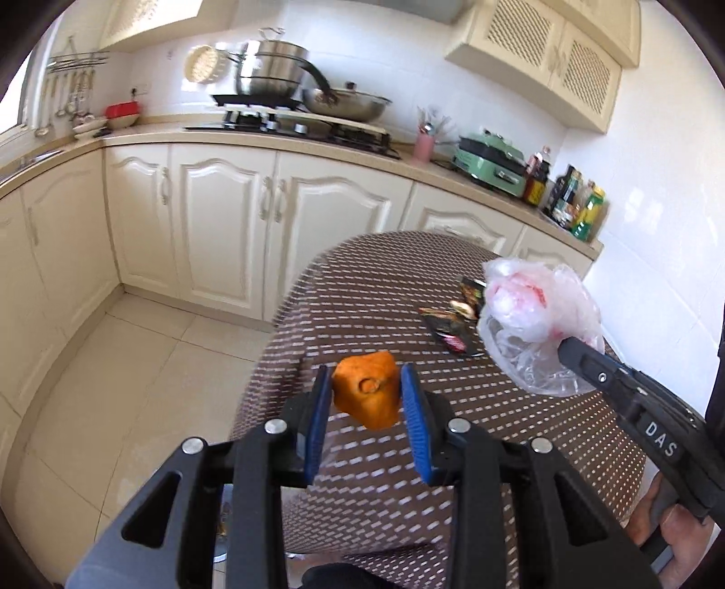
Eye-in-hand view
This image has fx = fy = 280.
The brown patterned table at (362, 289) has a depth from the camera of 31.7 cm.
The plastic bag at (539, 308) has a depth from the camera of 12.7 cm.
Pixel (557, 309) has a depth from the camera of 12.6 cm.
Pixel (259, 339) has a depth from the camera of 112.1 cm.
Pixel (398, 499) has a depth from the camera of 14.9 cm.
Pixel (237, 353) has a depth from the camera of 102.9 cm.
